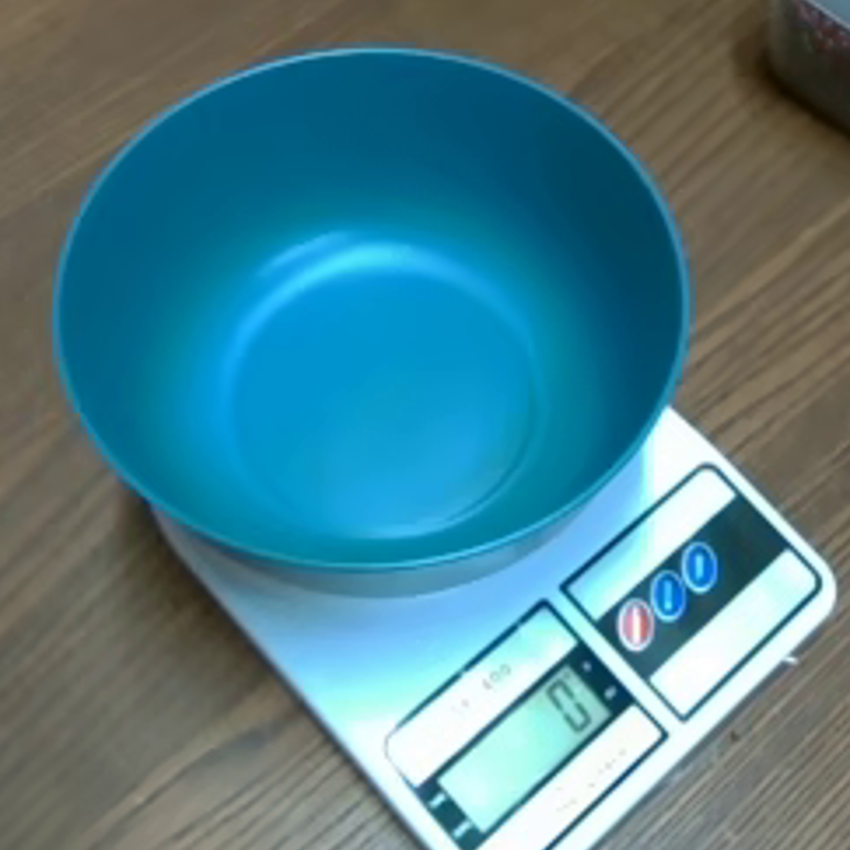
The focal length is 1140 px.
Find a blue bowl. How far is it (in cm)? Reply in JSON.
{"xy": [376, 288], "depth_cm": 37.4}
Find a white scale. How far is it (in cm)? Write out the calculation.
Location: (515, 694)
Edge pixels: (331, 734), (687, 429)
Size in pixels = √((687 − 331)² + (734 − 429)²) = 469 px
True size ≈ 15.0 cm
Distance = focal length × true size ÷ size in pixels = 1140 × 15.0 ÷ 469 = 36.5 cm
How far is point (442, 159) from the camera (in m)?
0.359
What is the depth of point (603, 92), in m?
0.478
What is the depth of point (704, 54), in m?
0.491
